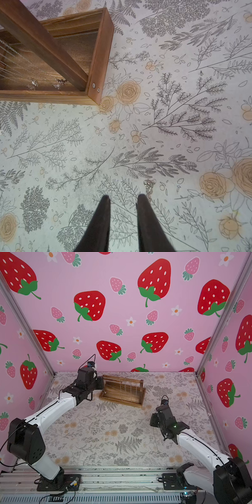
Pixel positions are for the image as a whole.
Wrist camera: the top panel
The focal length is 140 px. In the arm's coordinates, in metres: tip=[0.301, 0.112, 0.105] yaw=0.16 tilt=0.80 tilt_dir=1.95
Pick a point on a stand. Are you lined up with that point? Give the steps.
Stand: at (95, 65)
Going straight down, the gripper lands at: (139, 186)
Gap right in the picture ≈ -0.056 m
Gap up in the picture ≈ 0.160 m
Picture right, in the arm's axes = (cos(yaw), sin(yaw)) = (cos(0.16), sin(0.16)) = (0.987, 0.159)
Picture up, in the arm's axes = (-sin(yaw), cos(yaw)) = (-0.159, 0.987)
Move = gap right × picture right + gap up × picture up = -0.056 × (0.987, 0.159) + 0.160 × (-0.159, 0.987) = (-0.081, 0.149) m
New position = tip + move = (0.301, 0.112) + (-0.081, 0.149) = (0.220, 0.261) m
Distance to move = √((-0.081)² + 0.149²) = 0.170 m
Lined up (within 0.02 m)? 0.170 ≥ 0.02, so no
